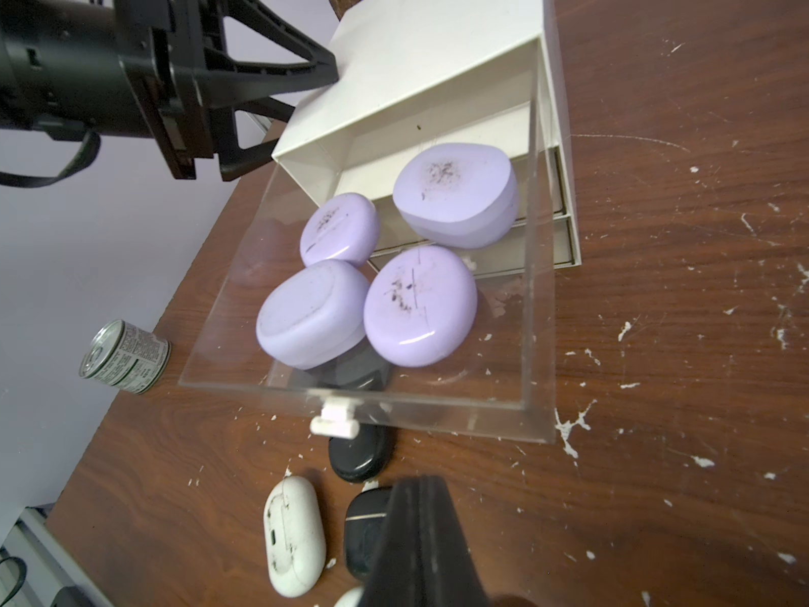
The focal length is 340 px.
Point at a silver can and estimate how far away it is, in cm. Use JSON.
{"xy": [124, 361], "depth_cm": 43.7}
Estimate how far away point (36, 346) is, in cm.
46.3
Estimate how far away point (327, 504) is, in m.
0.252
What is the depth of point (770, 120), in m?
0.230
